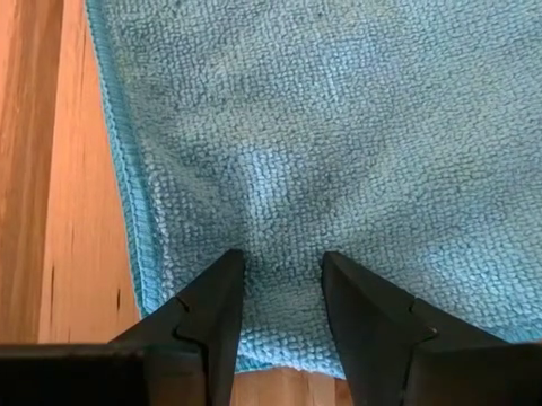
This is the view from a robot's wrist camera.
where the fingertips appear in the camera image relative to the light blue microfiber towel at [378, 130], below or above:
below
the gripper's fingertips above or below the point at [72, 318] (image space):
above
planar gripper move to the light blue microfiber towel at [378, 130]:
28 mm to the right, then 39 mm up
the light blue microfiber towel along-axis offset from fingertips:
16 mm
